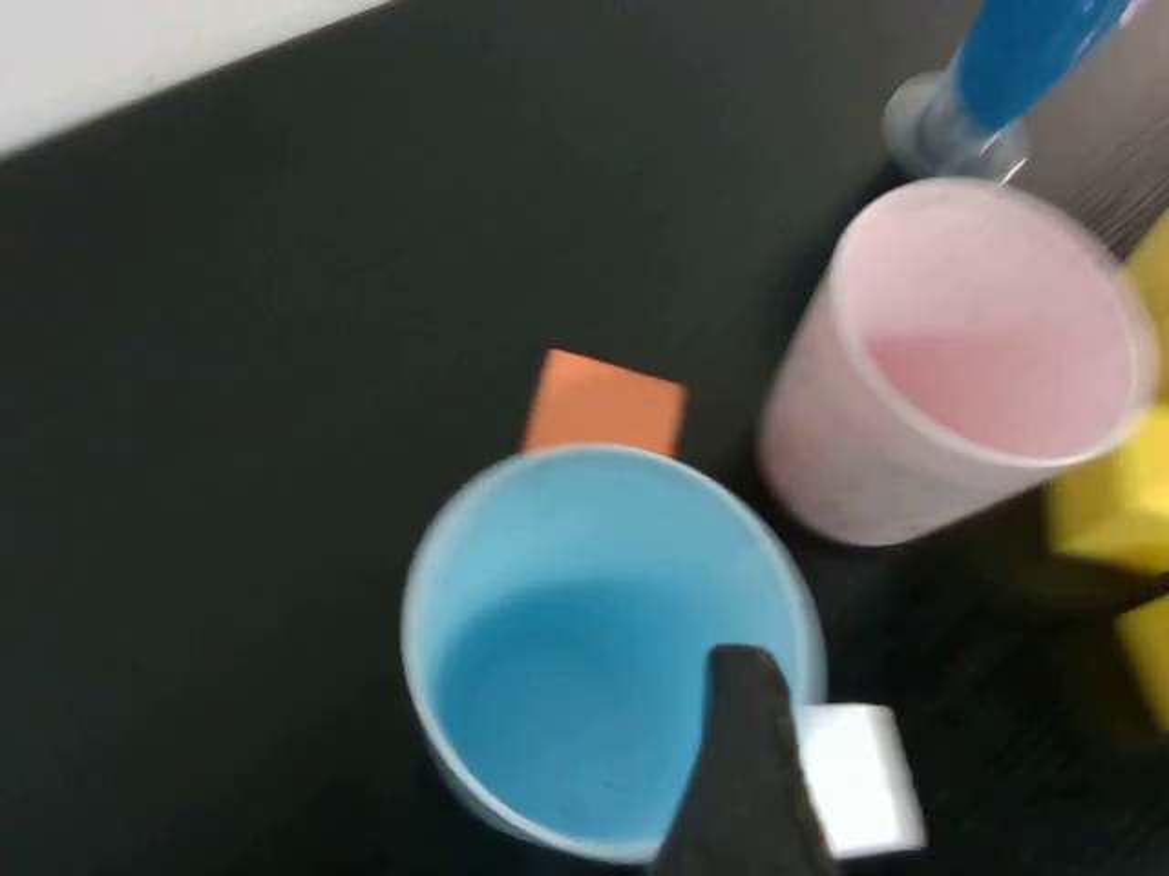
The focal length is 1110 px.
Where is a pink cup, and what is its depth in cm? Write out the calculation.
Pixel: (972, 356)
Opposite edges: (761, 429), (1119, 268)
Apparent size = sqrt((1119 - 761)**2 + (429 - 268)**2) = 393 px
Physical size ~ 10.5 cm
Distance = focal length * physical size / apparent size = 1110 * 10.5 / 393 = 29.7 cm
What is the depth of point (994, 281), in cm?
31.4
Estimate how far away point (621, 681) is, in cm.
28.8
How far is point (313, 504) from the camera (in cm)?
30.9
